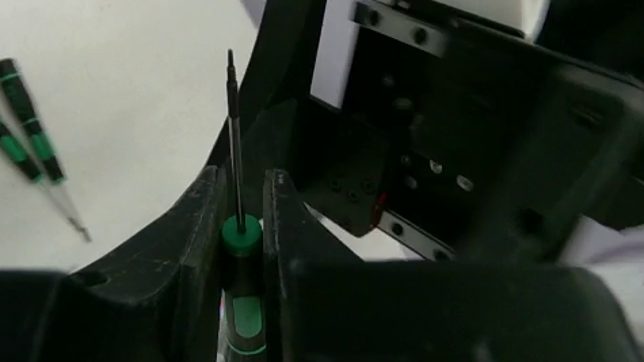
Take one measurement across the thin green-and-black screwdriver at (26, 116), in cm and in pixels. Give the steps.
Physical size ≈ 12.6 cm
Edge pixels: (0, 59), (73, 218)
Apparent size = √((73 − 0)² + (218 − 59)²) = 175 px
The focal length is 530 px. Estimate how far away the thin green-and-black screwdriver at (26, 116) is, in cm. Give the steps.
Distance from the camera = focal length × physical size ÷ apparent size = 530 × 12.6 ÷ 175 = 38.2 cm
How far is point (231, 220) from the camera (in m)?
0.130
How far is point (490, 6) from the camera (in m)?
0.172
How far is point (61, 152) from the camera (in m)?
0.404
